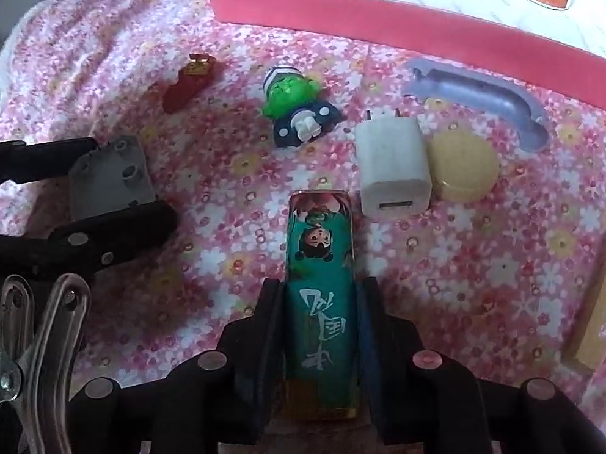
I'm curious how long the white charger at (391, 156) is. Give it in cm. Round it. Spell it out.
four centimetres
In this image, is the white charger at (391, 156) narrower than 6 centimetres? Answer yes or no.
yes
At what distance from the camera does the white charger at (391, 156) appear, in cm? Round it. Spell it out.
thirteen centimetres
